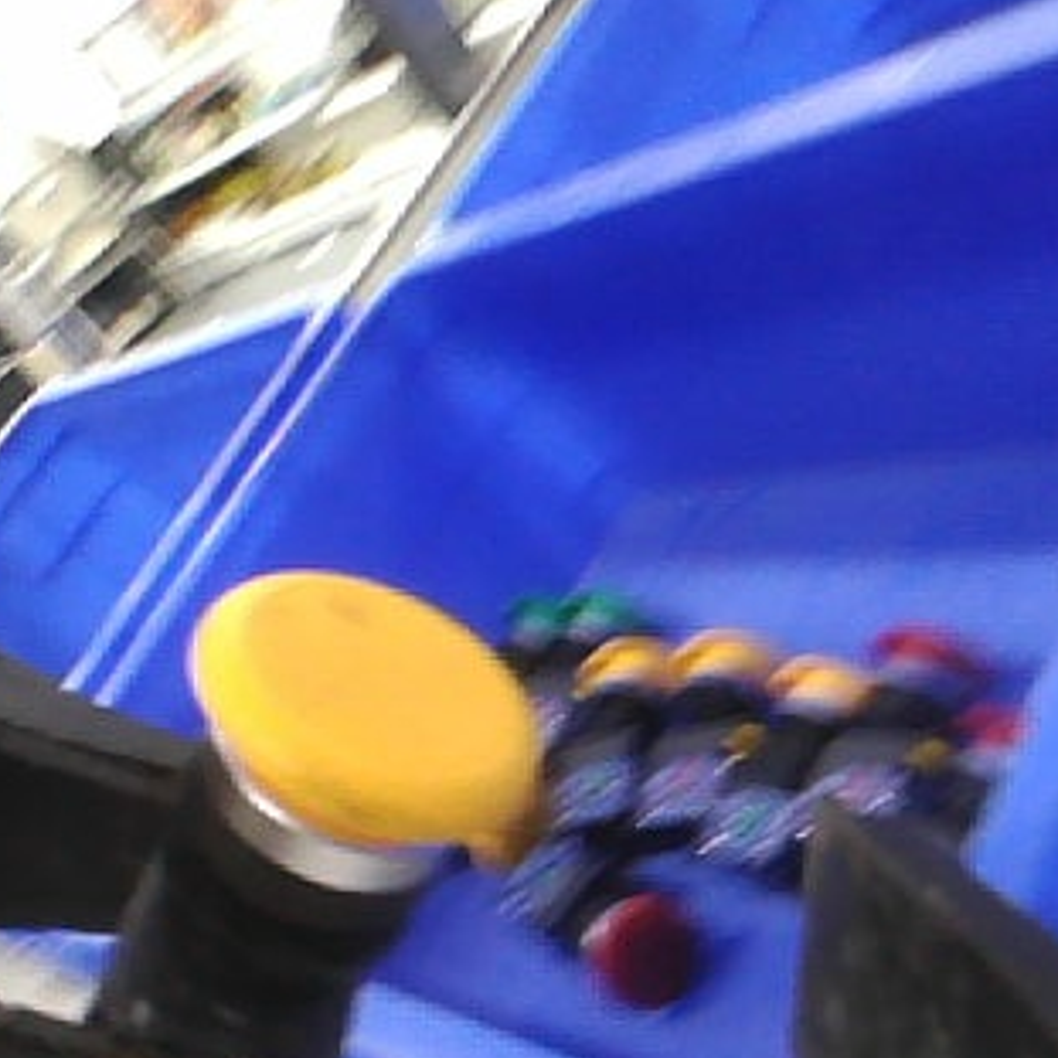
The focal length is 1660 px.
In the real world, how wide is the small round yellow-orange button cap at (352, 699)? 3.3 cm
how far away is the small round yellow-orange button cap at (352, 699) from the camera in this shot 16.0 cm
